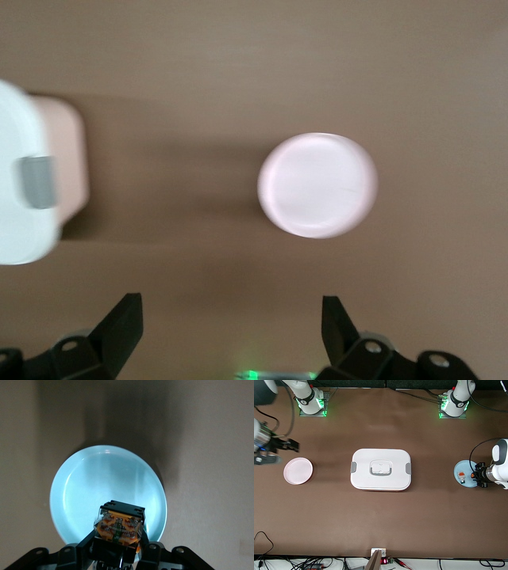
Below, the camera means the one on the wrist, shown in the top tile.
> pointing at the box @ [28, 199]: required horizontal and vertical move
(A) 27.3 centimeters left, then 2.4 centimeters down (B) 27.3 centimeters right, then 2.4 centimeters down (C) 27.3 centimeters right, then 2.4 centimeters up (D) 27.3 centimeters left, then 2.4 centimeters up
D
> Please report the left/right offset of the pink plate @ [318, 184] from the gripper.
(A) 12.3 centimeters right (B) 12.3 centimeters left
A
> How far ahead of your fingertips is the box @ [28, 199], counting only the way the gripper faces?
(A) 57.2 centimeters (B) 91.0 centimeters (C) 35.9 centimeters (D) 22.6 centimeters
D
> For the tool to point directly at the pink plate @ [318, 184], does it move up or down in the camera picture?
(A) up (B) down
A
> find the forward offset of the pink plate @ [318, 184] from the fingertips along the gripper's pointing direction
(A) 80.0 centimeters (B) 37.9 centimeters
B
